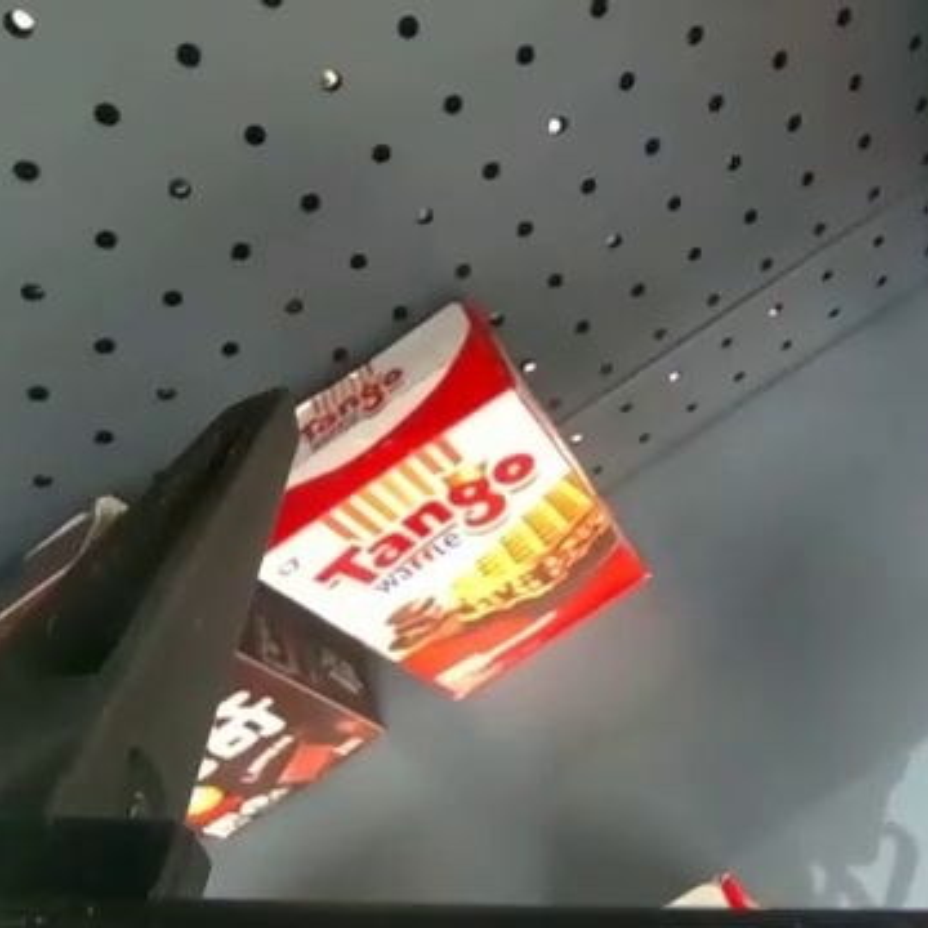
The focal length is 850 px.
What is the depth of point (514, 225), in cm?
27.3
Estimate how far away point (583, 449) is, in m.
0.356
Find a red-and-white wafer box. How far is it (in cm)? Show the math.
Location: (449, 550)
Edges: (303, 603), (556, 435)
Size in pixels = √((556 - 303)² + (603 - 435)²) = 304 px
Real size ≈ 9.8 cm
Depth = focal length × real size / size in pixels = 850 × 9.8 / 304 = 27.4 cm
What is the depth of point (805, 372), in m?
0.374
